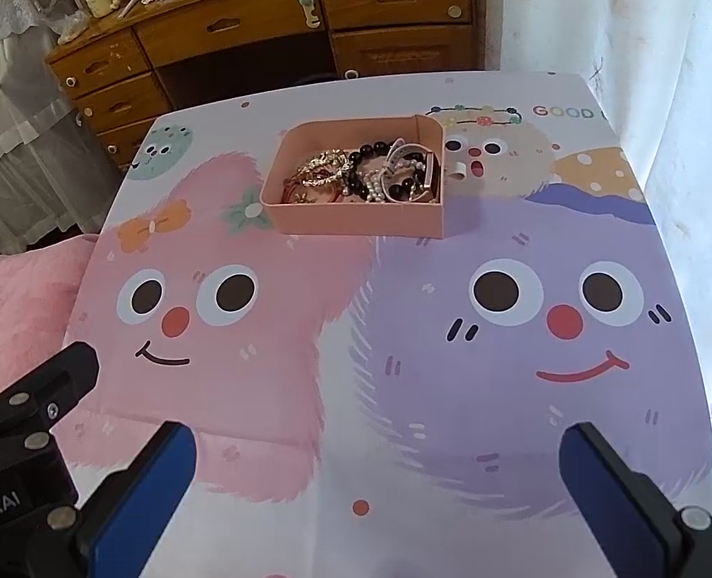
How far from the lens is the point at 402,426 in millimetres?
322

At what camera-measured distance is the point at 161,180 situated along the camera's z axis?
531 mm

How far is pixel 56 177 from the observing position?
115.4 centimetres

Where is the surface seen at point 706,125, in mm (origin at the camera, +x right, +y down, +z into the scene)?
(276, -133, 241)

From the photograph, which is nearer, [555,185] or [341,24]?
[555,185]

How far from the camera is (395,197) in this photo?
1.389ft

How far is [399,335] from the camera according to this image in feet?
1.19

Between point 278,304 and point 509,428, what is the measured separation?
0.23 metres

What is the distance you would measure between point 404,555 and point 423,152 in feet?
1.25

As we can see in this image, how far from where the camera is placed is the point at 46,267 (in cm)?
68.3

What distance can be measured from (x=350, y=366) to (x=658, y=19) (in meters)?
0.46

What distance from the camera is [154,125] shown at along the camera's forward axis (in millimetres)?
614

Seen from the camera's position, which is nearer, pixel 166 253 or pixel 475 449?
pixel 475 449

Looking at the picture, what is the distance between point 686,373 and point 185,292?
0.49m

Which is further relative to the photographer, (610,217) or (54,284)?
(54,284)

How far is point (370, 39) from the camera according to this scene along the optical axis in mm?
904

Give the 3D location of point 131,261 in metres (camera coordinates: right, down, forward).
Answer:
(-0.269, -0.034, 0.467)

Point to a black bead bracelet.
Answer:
(377,150)
